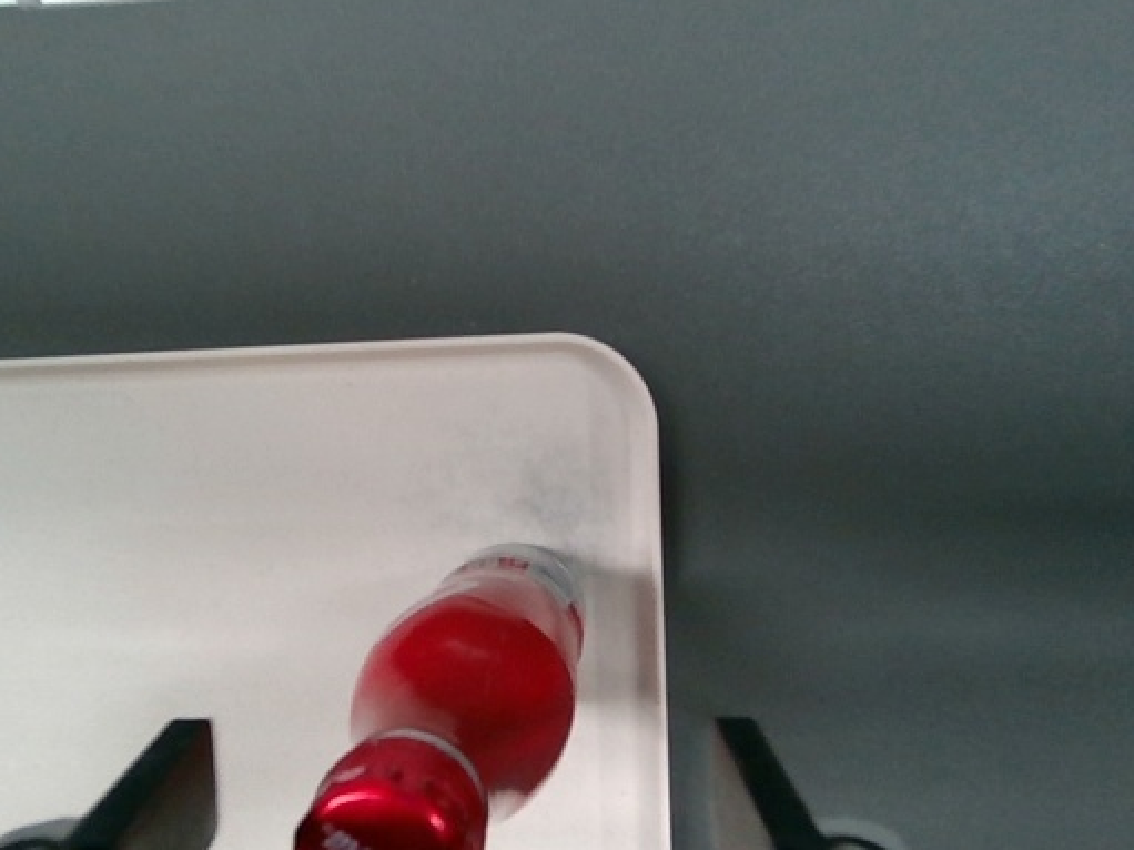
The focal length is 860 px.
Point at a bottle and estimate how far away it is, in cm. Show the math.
Position in the image: (464, 695)
Edges: (353, 700), (531, 790)
Span in pixels = √((531 - 353)² + (790 - 700)²) = 199 px
Physical span ≈ 4.2 cm
Distance = focal length × physical span / span in pixels = 860 × 4.2 / 199 = 18.2 cm
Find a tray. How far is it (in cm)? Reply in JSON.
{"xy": [49, 558], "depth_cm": 32.1}
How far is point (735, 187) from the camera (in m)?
0.30
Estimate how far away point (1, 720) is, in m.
0.32
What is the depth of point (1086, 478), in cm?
28.8
